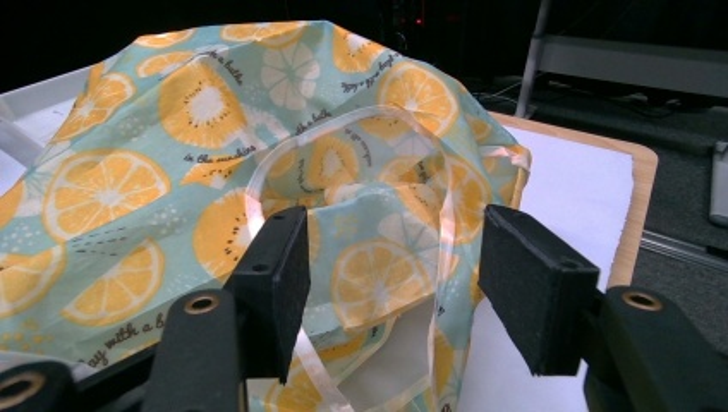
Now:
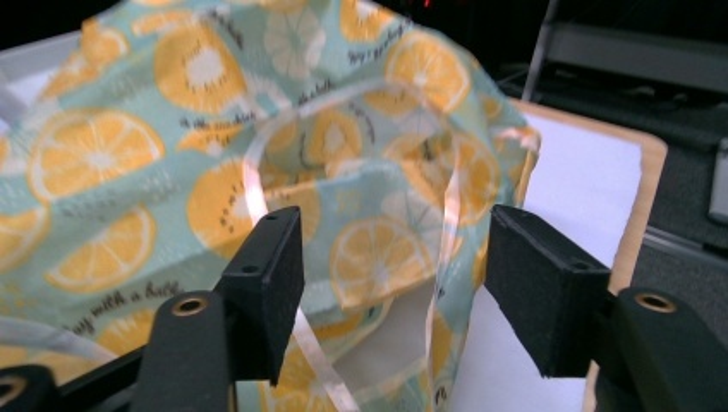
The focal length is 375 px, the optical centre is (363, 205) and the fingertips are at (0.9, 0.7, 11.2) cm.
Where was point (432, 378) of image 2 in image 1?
[436, 395]
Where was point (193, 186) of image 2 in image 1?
[198, 218]
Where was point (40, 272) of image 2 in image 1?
[57, 308]
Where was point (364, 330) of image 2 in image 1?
[368, 350]
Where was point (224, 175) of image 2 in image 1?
[227, 207]
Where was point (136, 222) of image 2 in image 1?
[146, 256]
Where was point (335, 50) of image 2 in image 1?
[329, 81]
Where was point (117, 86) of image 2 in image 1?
[125, 127]
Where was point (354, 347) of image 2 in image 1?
[359, 368]
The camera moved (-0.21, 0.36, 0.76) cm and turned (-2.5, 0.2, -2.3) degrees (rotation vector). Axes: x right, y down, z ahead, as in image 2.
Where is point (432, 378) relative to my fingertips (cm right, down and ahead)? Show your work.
Same point in image 1: (436, 395)
Lens distortion: small
With the camera's turn undone = (436, 395) rotated by (2.5, -0.2, 2.3) degrees = (426, 377)
Disparity in x = 426 - 432 = -6 px, too small to triangulate
Depth by eye: about 16.8 cm
Right of the camera = (x - centre x) * depth / focal length = (432 - 363) * 16.8 / 375 = 3.1 cm
Down from the camera = (y - centre y) * depth / focal length = (378 - 205) * 16.8 / 375 = 7.8 cm
From the fingertips = (right, down, depth) - fingertips = (3.1, 7.8, 16.8) - (0.9, 0.7, 11.2) = (2.2, 7.1, 5.6) cm
Between the fingers? no
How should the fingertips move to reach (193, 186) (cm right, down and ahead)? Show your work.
Same point in image 1: (198, 218)
Lens distortion: small
With the camera's turn undone = (198, 218) rotated by (2.5, -0.2, 2.3) degrees = (196, 195)
Disparity in y = 195 - 186 = 9 px, too small to triangulate
Depth by eye: about 14.7 cm
Right of the camera = (x - centre x) * depth / focal length = (193 - 363) * 14.7 / 375 = -6.7 cm
Down from the camera = (y - centre y) * depth / focal length = (186 - 205) * 14.7 / 375 = -0.7 cm
From the fingertips = (right, down, depth) - fingertips = (-6.7, -0.7, 14.7) - (0.9, 0.7, 11.2) = (-7.6, -1.4, 3.5) cm
Between the fingers? no
